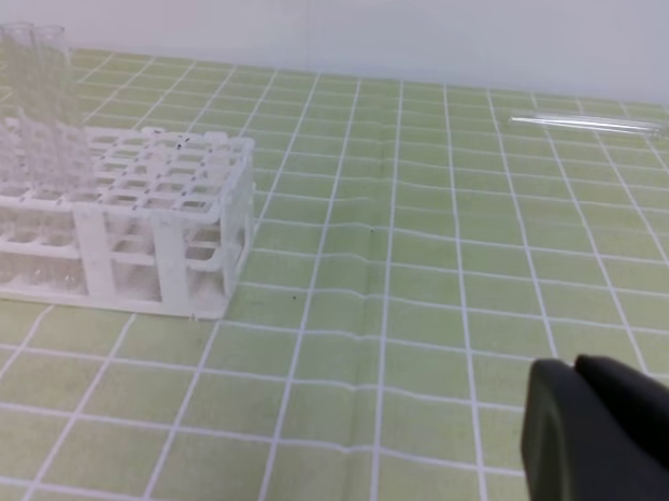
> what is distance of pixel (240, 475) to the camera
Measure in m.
Around 0.27 meters.
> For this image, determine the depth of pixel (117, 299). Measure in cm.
Its depth is about 35 centimeters.
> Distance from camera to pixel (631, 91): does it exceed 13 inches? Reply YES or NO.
YES
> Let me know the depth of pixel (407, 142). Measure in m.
0.58 meters or so.
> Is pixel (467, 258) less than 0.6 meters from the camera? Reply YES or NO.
YES
